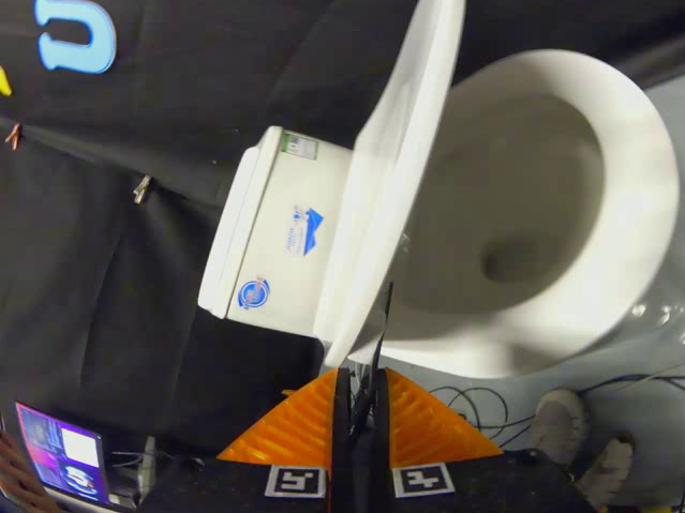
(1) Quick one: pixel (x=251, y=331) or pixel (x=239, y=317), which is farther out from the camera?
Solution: Pixel (x=251, y=331)
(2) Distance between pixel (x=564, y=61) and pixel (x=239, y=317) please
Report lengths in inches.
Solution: 20.4 inches
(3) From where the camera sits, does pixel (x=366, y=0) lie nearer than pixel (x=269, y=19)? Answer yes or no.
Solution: Yes
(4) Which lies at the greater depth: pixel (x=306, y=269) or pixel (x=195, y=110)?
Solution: Pixel (x=195, y=110)
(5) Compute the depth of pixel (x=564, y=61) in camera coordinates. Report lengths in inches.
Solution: 7.6 inches
